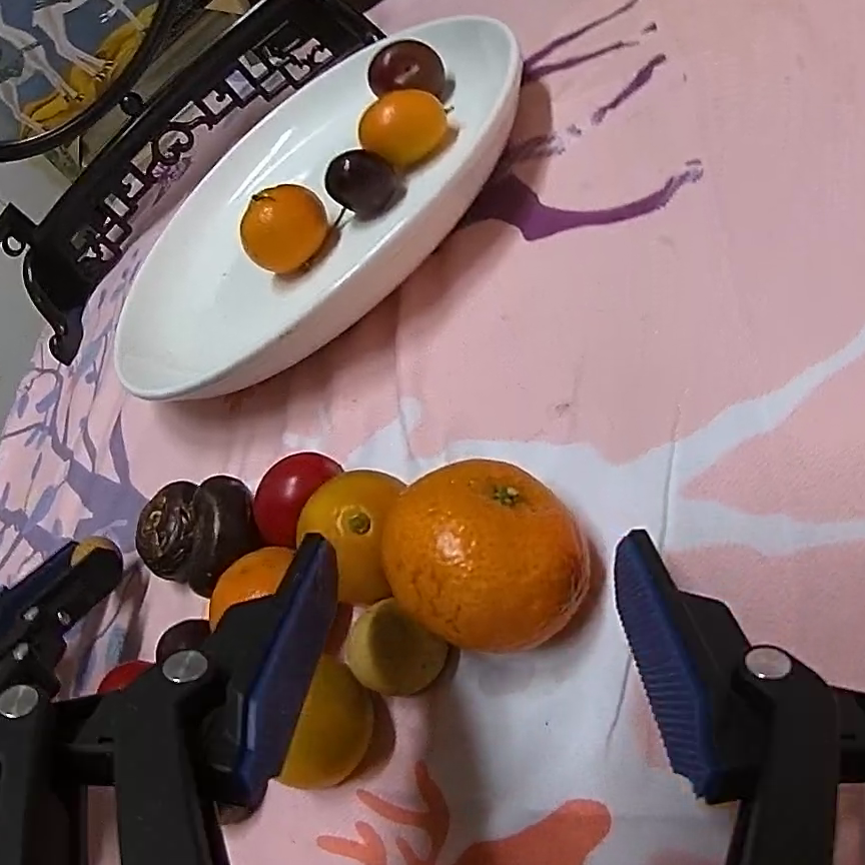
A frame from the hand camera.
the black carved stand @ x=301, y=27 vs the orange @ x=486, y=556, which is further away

black carved stand

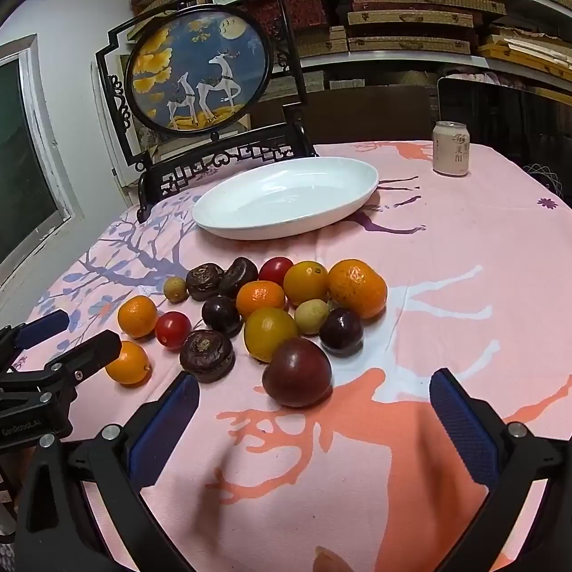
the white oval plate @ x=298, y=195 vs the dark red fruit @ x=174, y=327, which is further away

white oval plate

